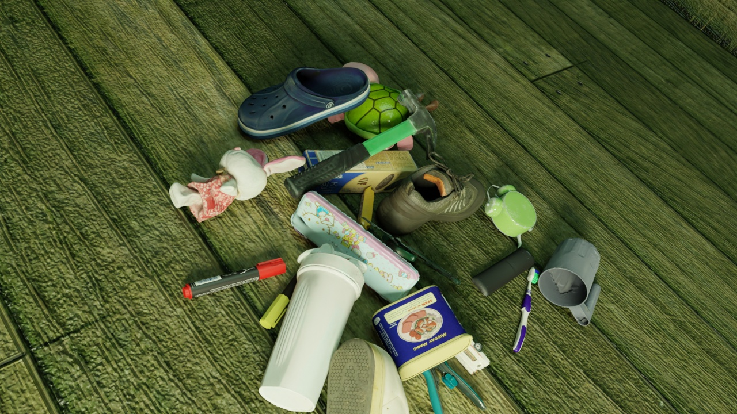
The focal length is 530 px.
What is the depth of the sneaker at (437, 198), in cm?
92.2
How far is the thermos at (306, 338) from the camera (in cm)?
70.3
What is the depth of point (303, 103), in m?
0.898
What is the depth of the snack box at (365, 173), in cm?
93.4
